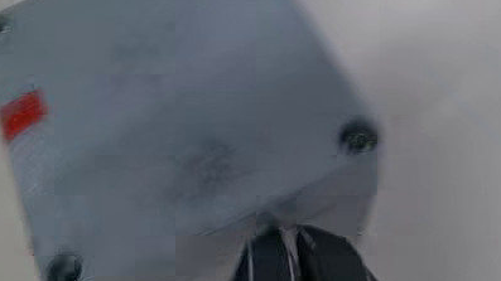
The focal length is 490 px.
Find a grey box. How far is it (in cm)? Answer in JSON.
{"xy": [173, 101], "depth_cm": 9.8}
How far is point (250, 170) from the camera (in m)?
0.09
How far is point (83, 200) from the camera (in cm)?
9.3
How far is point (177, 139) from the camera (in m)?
0.09
